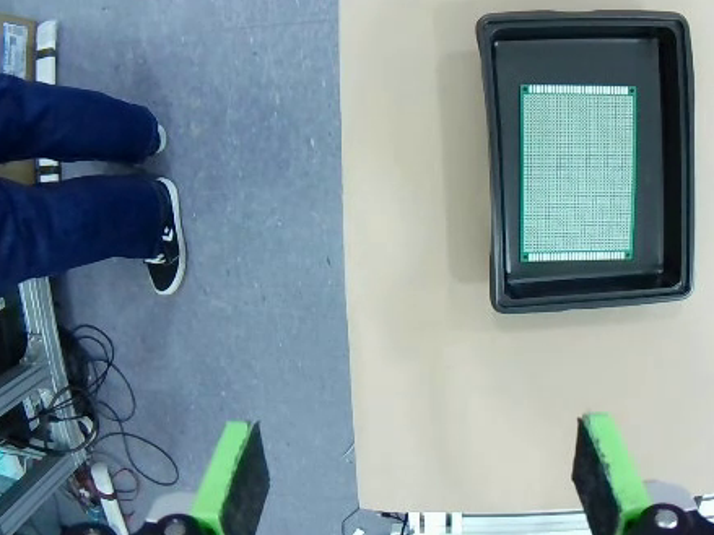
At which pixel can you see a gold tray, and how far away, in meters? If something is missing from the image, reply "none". none
